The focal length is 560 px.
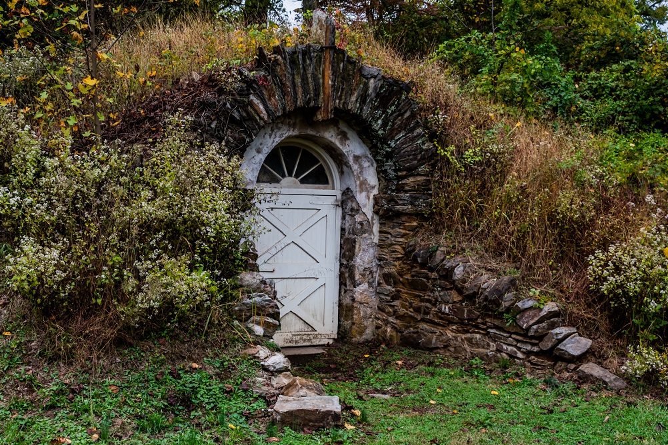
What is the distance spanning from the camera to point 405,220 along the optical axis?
312 inches

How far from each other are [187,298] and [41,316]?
1.29 metres

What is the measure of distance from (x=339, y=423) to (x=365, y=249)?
364cm

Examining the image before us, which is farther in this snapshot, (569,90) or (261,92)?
(569,90)

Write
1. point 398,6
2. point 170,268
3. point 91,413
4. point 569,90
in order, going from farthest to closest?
point 398,6 > point 569,90 > point 170,268 > point 91,413

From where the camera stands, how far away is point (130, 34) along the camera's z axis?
934cm

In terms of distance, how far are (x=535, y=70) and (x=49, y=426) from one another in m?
9.34

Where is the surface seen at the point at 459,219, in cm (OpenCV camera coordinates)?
(171, -4, 764)

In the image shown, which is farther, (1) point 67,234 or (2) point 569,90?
(2) point 569,90

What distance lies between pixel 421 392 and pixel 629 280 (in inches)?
101

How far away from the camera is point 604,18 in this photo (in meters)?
12.5

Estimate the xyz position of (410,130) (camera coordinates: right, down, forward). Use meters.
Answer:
(1.06, -1.28, 7.73)

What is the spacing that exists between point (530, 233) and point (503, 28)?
5.58 m

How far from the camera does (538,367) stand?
630 centimetres

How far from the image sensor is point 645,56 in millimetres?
10133

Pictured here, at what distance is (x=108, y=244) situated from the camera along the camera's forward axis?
210 inches

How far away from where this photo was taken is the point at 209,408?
465cm

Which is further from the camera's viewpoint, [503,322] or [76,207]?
[503,322]

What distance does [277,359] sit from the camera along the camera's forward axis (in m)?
5.46

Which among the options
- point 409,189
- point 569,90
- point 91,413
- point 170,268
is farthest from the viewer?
point 569,90

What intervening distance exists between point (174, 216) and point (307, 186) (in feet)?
9.14

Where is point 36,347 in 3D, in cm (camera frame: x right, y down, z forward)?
(-261, 109, 489)

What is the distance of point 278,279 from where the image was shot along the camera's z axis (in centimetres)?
776
